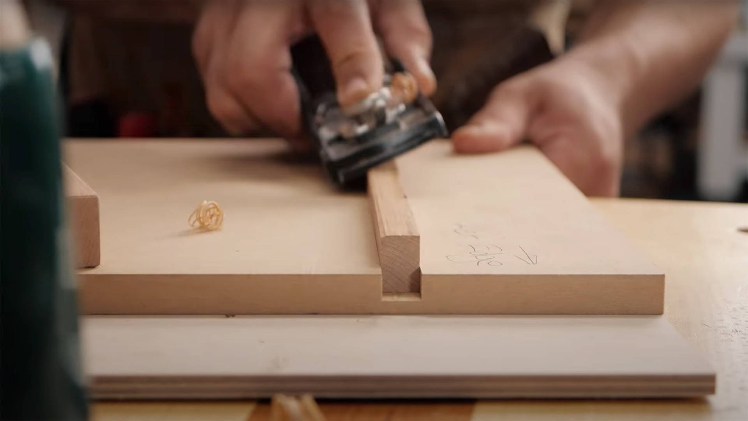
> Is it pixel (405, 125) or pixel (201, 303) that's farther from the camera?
Pixel (405, 125)
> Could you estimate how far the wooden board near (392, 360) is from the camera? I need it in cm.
About 56.2 cm
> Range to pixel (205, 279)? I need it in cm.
About 61.5 cm
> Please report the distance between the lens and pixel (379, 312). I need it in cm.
About 61.7 cm
